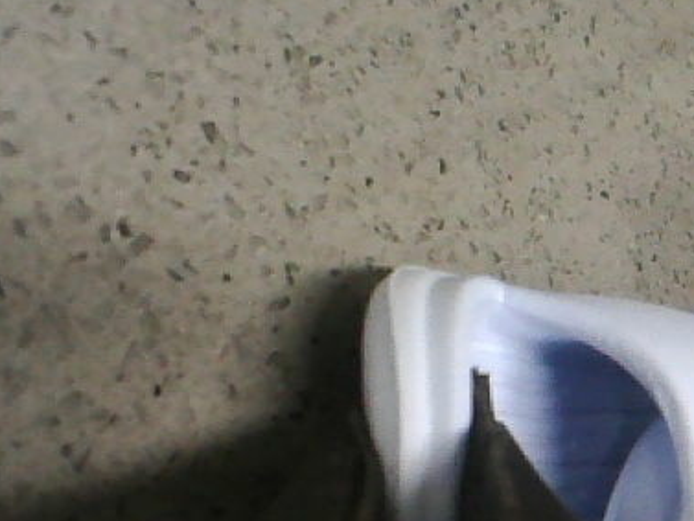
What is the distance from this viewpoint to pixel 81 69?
4.83 inches

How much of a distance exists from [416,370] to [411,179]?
0.144 feet

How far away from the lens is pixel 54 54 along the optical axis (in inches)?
4.75

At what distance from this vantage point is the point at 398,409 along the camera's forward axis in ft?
0.388

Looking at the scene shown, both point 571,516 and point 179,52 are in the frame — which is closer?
point 571,516

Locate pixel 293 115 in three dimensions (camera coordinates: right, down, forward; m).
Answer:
(-0.008, -0.023, 0.143)

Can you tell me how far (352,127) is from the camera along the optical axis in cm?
15.0

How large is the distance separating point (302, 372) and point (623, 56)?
4.87 inches

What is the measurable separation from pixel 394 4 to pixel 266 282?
62 mm

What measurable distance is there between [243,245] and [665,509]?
81 mm

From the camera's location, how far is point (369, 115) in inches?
6.03

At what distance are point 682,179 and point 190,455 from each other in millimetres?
146

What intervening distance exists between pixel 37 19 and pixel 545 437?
0.103m

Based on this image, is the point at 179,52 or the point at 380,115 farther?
the point at 380,115

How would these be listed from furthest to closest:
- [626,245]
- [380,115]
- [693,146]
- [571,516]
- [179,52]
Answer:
[693,146] → [626,245] → [380,115] → [179,52] → [571,516]

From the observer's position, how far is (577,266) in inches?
7.05

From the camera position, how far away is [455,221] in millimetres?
160

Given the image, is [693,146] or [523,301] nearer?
[523,301]

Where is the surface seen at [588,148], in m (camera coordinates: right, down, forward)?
(0.052, -0.024, 0.192)

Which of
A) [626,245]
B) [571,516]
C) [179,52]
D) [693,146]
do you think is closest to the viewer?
[571,516]

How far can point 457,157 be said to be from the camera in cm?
16.4

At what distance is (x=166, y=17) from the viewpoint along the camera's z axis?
0.133 metres

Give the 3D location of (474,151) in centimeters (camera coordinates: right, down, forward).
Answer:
(2.4, -2.0, 16.8)
